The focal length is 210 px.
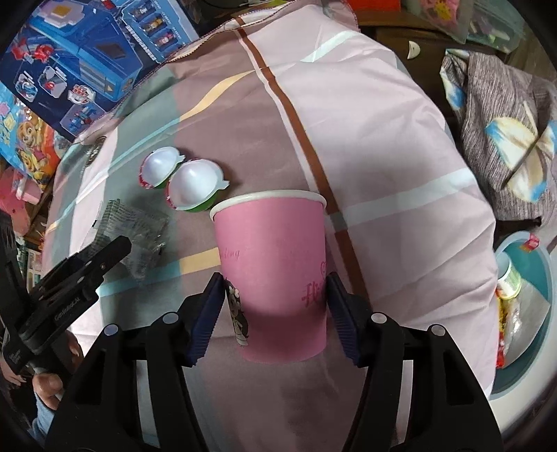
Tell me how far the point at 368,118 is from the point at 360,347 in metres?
0.173

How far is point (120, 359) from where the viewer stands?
0.048m

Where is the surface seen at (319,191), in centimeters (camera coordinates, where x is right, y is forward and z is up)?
(3.5, 16.6, 2.6)

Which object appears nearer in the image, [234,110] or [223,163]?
[223,163]

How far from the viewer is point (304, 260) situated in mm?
98

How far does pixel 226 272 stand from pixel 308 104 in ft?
0.569

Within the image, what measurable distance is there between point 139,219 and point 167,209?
0.110ft

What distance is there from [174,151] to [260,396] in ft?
0.818

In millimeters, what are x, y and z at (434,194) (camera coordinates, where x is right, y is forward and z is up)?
(124, 132, 23)

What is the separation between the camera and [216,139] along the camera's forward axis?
21.6cm

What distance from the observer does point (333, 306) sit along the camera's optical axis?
0.095 metres

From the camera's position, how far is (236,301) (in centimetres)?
10.0

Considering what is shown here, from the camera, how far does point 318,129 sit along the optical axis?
0.596ft

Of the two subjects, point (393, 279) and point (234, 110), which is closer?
point (393, 279)

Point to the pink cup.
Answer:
(274, 264)

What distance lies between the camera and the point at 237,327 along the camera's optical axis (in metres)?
0.100

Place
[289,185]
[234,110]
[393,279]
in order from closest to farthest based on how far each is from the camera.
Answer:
1. [393,279]
2. [289,185]
3. [234,110]

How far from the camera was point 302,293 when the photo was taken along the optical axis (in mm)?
96
